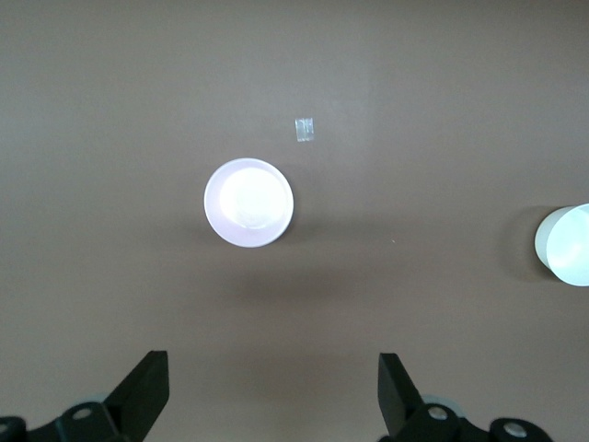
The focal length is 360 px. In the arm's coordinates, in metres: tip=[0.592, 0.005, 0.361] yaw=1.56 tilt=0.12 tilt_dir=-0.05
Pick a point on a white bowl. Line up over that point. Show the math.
White bowl: at (248, 193)
Where the gripper would land: (291, 220)
Error right in the picture ~ -0.060 m
Error up in the picture ~ 0.033 m
Picture right, in the arm's axes = (cos(yaw), sin(yaw)) = (cos(1.56), sin(1.56)) = (0.011, 1.000)
Picture up, in the arm's axes = (-sin(yaw), cos(yaw)) = (-1.000, 0.011)
Move = error right * picture right + error up * picture up = -0.060 * (0.011, 1.000) + 0.033 * (-1.000, 0.011) = (-0.034, -0.060) m
Target = tip + move = (0.592, 0.005) + (-0.034, -0.060) = (0.558, -0.055) m
Distance to move = sqrt((-0.034)**2 + (-0.060)**2) = 0.069 m
Already lined up (within 0.02 m)? 0.069 >= 0.02, so no
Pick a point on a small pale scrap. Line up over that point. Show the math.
Small pale scrap: at (304, 124)
Where the gripper would land: (291, 220)
Error right in the picture ~ 0.021 m
Error up in the picture ~ 0.129 m
Picture right, in the arm's axes = (cos(yaw), sin(yaw)) = (cos(1.56), sin(1.56)) = (0.011, 1.000)
Picture up, in the arm's axes = (-sin(yaw), cos(yaw)) = (-1.000, 0.011)
Move = error right * picture right + error up * picture up = 0.021 * (0.011, 1.000) + 0.129 * (-1.000, 0.011) = (-0.129, 0.022) m
Target = tip + move = (0.592, 0.005) + (-0.129, 0.022) = (0.463, 0.027) m
Distance to move = sqrt((-0.129)**2 + 0.022**2) = 0.131 m
Already lined up (within 0.02 m)? 0.131 >= 0.02, so no
